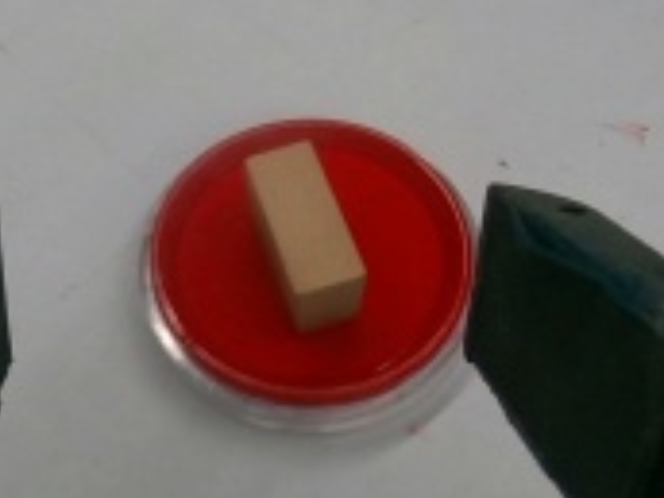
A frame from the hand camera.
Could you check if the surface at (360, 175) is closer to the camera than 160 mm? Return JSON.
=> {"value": false}
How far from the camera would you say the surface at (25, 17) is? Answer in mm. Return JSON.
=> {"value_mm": 251}
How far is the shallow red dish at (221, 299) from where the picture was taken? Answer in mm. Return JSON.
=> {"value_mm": 194}
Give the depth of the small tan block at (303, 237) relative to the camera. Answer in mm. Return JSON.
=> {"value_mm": 175}
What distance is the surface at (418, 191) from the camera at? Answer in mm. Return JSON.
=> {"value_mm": 210}
